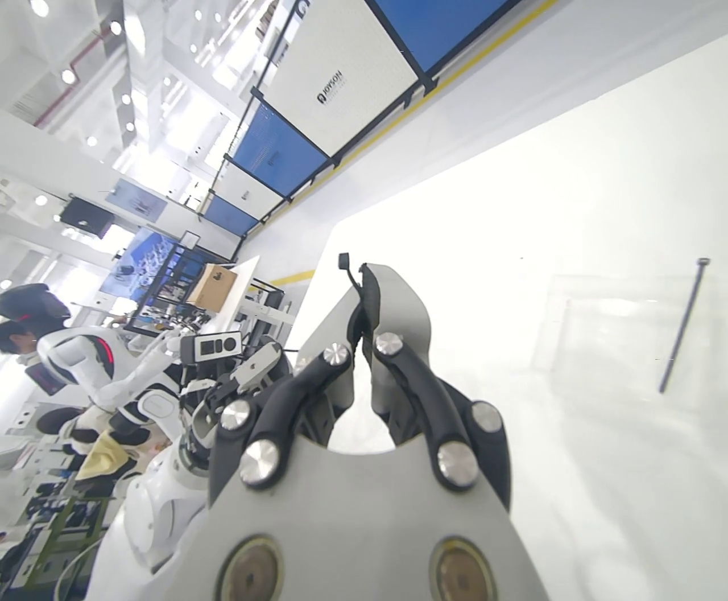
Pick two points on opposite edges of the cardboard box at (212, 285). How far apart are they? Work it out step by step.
True size ≈ 29.9 cm
Opposite edges: (201, 308), (222, 267)
Size in the image = √((222 - 201)² + (308 - 267)²) = 46 px
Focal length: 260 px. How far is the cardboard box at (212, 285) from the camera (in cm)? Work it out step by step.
Depth = focal length × true size / size in the image = 260 × 29.9 / 46 = 169.0 cm
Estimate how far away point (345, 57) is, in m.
2.031
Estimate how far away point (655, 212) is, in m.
0.236
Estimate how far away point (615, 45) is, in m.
1.138
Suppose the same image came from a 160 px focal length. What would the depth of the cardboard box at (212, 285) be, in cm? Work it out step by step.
Depth = focal length × true size / size in the image = 160 × 29.9 / 46 = 104.0 cm
